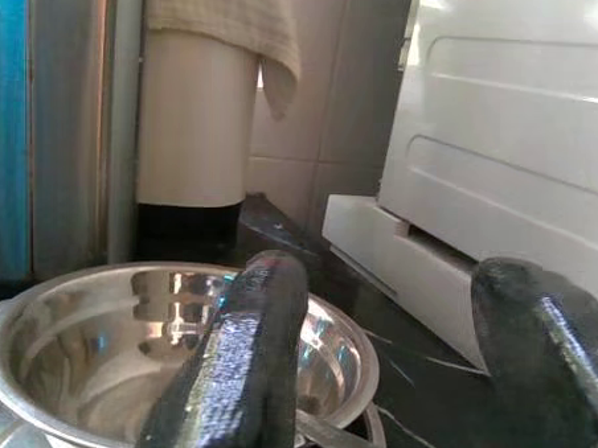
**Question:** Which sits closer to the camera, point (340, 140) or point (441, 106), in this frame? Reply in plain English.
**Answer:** Checking point (340, 140) against point (441, 106), the one with less depth is point (441, 106).

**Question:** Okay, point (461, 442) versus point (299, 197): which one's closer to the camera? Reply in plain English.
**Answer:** Comparing point (461, 442) with point (299, 197), the nearer to the camera is point (461, 442).

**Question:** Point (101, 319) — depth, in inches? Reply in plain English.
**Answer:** The distance between the lens and point (101, 319) is 9.3 inches.

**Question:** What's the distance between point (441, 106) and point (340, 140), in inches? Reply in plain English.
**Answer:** distance from point (441, 106) to point (340, 140) is roughly 10.2 inches

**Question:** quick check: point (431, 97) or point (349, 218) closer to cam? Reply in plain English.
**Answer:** Of point (349, 218) and point (431, 97), the one nearer the lens is point (431, 97).

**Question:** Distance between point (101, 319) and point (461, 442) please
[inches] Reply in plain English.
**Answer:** A straight line from point (101, 319) to point (461, 442) would be 7.1 inches long.

